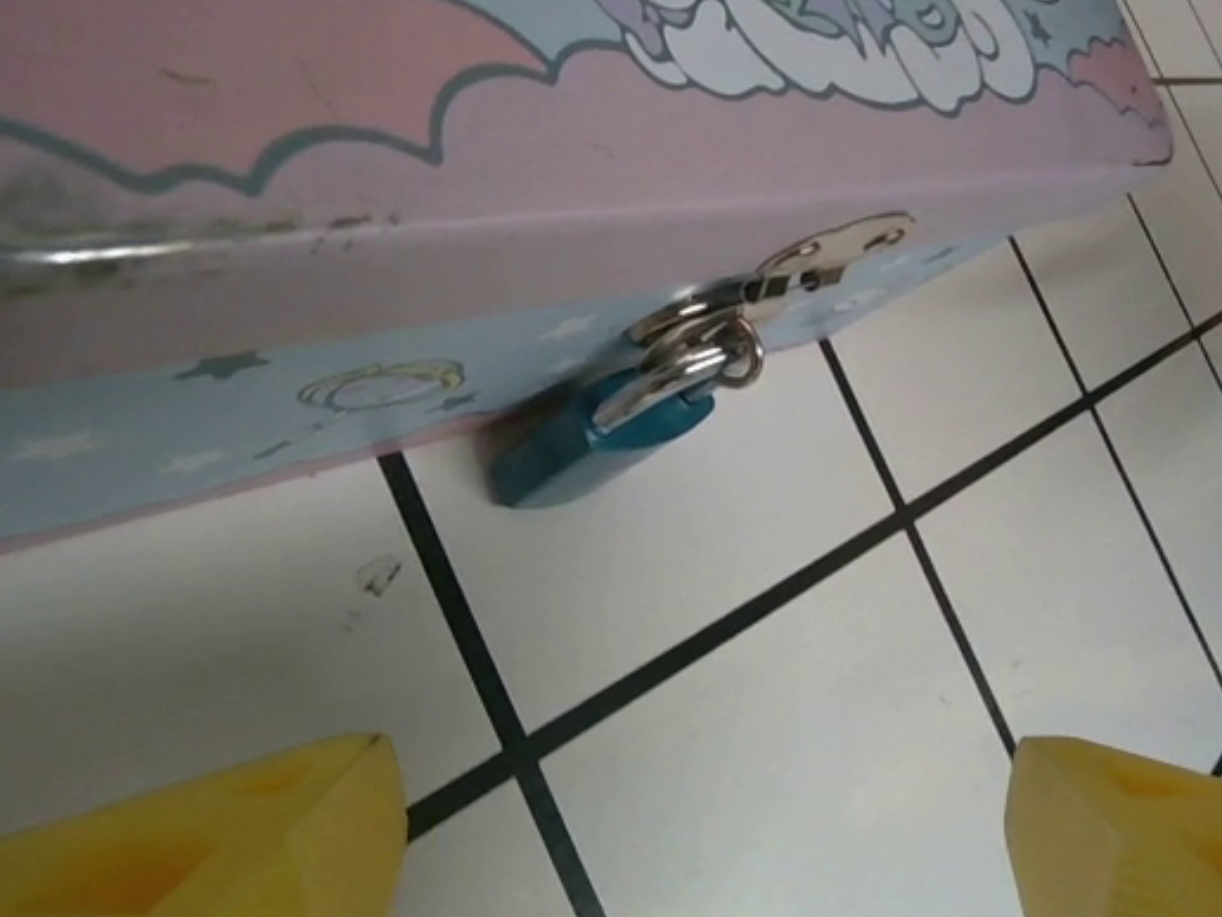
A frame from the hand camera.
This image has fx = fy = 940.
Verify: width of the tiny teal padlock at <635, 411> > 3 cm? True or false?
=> false
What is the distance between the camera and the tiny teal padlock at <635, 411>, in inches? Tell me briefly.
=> From the lens, the tiny teal padlock at <635, 411> is about 4.6 in away.
